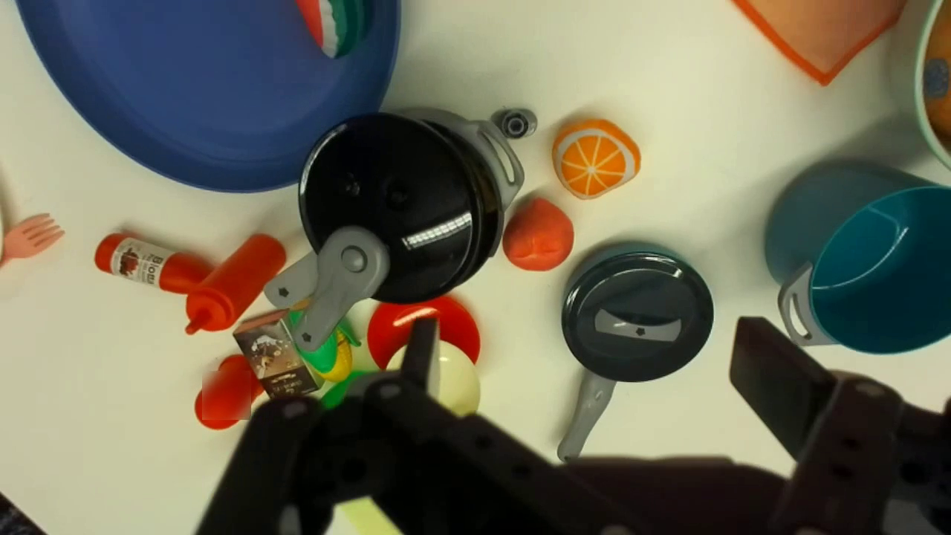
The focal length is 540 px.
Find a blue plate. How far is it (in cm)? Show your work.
Pixel: (200, 81)
Opposite edges: (65, 96), (383, 96)
Size in pixels = 383 - 65 = 318 px
Physical size ~ 22.1 cm
Distance from the camera = focal length * physical size / size in pixels = 540 * 22.1 / 318 = 37.5 cm
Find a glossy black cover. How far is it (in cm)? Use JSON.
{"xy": [394, 197], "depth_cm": 31.8}
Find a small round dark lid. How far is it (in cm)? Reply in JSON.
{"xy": [640, 296], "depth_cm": 41.0}
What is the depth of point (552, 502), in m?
0.076
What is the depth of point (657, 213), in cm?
41.6
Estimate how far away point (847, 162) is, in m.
0.390
